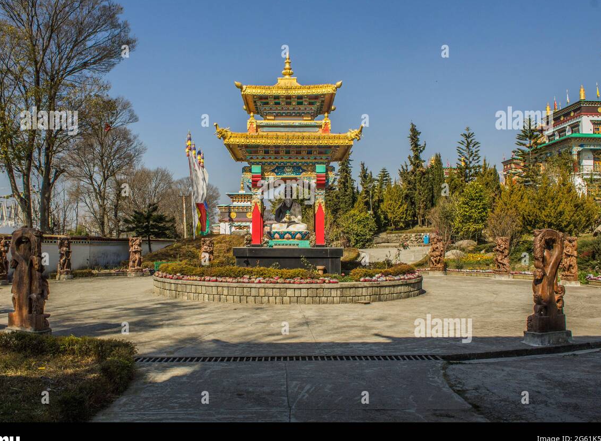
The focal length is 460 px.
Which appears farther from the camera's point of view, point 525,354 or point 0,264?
point 0,264

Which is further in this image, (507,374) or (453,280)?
(453,280)

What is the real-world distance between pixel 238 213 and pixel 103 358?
1644 inches

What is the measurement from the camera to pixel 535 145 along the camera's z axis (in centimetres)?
4888

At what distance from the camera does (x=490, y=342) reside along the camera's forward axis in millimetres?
8835

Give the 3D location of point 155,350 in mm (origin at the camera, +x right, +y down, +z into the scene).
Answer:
(-2587, 2322, 8191)

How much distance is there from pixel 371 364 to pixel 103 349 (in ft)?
13.8

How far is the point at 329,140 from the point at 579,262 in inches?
634

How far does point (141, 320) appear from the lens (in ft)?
37.3

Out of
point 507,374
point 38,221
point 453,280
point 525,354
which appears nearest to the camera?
point 507,374

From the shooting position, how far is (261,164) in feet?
66.7

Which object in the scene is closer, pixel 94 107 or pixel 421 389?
pixel 421 389

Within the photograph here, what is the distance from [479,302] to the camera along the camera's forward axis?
48.4 feet

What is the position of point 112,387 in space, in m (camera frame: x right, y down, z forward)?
(-2.34, 2.08, 5.69)

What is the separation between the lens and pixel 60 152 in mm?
24230

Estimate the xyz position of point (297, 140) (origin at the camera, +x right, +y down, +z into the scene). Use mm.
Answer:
(-119, -3412, 19546)

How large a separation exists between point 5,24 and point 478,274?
2600 cm

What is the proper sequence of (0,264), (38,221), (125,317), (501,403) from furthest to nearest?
(38,221) > (0,264) > (125,317) > (501,403)

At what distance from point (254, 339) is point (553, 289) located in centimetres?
573

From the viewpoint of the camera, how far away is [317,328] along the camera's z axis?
10.5 m

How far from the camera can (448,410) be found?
5.24 metres

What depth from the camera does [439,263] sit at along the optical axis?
26.0 metres

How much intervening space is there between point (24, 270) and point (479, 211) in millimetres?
38623
